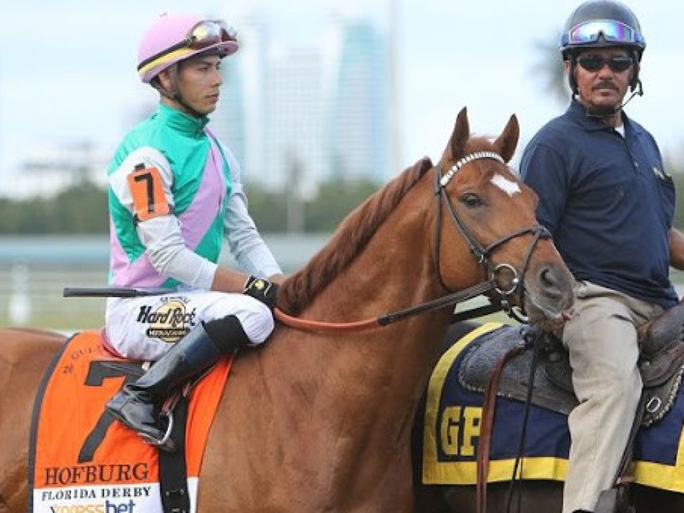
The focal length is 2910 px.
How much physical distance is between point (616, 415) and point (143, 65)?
294 cm

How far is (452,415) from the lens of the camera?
44.8 feet

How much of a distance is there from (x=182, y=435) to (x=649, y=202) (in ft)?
7.78

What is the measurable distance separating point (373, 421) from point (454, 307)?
2.03 ft

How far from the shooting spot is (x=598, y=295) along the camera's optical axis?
514 inches

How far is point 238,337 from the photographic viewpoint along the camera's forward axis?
42.4 ft

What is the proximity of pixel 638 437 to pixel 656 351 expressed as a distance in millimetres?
421

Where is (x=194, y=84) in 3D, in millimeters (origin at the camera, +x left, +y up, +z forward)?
(695, 808, 13695)

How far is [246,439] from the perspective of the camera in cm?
1280

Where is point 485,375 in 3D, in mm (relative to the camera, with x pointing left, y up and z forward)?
(-671, -555, 13641)

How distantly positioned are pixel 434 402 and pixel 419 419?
0.44ft

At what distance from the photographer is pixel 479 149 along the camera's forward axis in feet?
40.8

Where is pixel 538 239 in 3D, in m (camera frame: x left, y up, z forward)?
(-0.80, 0.07, 11.89)

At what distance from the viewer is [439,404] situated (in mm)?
13781

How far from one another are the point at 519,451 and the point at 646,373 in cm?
71

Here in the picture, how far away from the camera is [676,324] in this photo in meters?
13.0

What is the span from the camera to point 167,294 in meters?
13.5

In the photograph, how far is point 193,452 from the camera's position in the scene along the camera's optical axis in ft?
42.1
